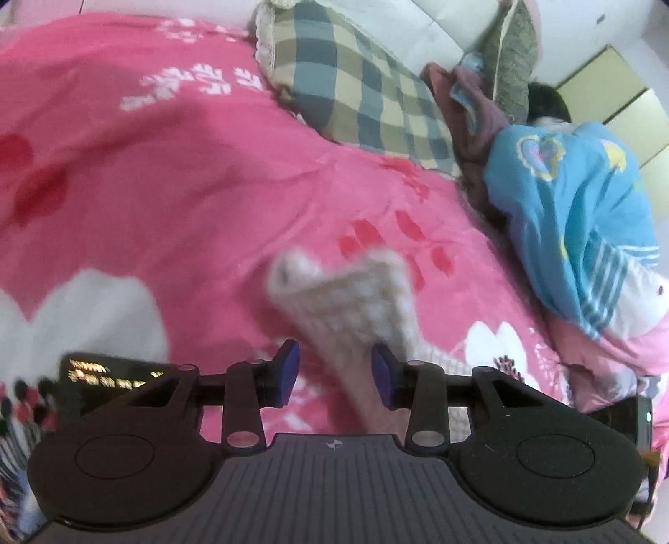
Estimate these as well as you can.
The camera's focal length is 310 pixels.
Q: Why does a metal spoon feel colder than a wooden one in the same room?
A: Metal conducts heat away from your hand faster than wood does.
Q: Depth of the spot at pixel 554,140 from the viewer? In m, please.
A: ~0.451 m
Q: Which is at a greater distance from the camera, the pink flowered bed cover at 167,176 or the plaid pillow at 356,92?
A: the plaid pillow
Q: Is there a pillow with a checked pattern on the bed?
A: Yes, a checked pillow lies near the top of the bed.
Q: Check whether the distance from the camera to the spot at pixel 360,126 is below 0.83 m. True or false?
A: true
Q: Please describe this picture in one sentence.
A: A black two-fingered gripper is held over a bed with a pink floral cover, where a pale knitted-looking item lies in the middle, with a checked pillow and bunched-up bedding behind it.
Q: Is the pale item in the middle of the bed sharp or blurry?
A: It looks blurry.
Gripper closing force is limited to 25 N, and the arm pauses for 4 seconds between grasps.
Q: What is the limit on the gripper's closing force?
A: 25 N
